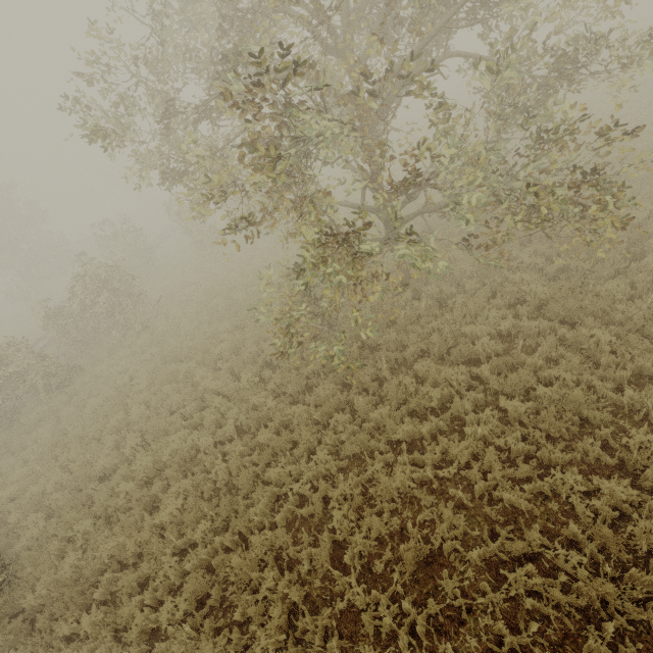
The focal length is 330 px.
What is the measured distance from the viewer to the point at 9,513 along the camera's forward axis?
9.48 meters

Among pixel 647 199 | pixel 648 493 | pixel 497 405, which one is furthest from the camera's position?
pixel 647 199

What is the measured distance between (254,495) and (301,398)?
2.67 metres

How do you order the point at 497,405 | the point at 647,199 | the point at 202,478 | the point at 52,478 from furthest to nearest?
the point at 647,199 → the point at 52,478 → the point at 202,478 → the point at 497,405

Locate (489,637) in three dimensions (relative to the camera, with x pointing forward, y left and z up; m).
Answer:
(4.36, -2.17, -4.15)

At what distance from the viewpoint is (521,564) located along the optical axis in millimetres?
4832

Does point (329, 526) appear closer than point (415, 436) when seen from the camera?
Yes

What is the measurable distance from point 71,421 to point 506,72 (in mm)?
15418

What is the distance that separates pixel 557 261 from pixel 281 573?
8.70 meters

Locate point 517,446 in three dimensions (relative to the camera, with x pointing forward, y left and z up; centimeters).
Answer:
(582, -341, -214)

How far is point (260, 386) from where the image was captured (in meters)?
9.89

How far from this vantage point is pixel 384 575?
5309 millimetres

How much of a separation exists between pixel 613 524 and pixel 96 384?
16.1m

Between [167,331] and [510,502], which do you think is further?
[167,331]

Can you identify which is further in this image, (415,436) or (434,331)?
(434,331)

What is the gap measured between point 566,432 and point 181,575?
7.65 meters

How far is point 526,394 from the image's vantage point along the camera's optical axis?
685cm

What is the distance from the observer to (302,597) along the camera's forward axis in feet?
17.6

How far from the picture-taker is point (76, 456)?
395 inches

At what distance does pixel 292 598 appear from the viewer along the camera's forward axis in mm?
5246

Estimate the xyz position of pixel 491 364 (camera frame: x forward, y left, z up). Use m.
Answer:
(7.42, -3.75, -0.87)

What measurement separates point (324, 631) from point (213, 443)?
4580 millimetres

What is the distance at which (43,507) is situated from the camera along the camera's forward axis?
884cm
